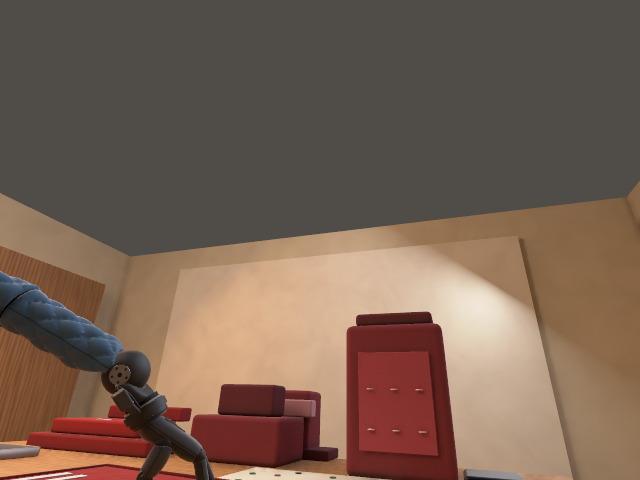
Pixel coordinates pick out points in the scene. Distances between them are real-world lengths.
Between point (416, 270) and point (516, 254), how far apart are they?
0.76 m

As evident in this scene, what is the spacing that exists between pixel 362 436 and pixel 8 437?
310.6 centimetres

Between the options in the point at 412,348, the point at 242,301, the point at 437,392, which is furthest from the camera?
the point at 242,301

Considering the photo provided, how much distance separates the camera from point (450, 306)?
2753mm

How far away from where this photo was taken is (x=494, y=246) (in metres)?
2.84

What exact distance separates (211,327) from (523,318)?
2.62 metres

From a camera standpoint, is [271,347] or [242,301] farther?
[242,301]

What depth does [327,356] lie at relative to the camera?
2.90 metres

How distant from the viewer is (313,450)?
149.6 cm

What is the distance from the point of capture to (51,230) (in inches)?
131.19

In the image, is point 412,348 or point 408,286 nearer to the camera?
point 412,348

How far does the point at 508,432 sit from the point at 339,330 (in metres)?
1.33

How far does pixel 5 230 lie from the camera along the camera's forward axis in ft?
9.75

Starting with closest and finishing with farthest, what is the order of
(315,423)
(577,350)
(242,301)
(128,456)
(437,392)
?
(437,392) → (128,456) → (315,423) → (577,350) → (242,301)

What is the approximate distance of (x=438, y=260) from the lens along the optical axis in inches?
115.46

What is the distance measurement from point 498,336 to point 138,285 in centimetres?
356.4

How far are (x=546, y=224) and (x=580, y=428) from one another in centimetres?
144.0

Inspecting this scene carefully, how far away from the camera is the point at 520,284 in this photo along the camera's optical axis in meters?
2.66

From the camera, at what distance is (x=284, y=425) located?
134.2 centimetres

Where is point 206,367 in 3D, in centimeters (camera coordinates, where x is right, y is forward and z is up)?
(-101.7, 320.1, -114.3)

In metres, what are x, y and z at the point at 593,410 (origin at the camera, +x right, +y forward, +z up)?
(1.734, 2.264, -1.081)

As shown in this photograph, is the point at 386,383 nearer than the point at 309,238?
Yes

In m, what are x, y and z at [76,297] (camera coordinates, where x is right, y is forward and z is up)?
(-2.295, 3.367, -0.542)
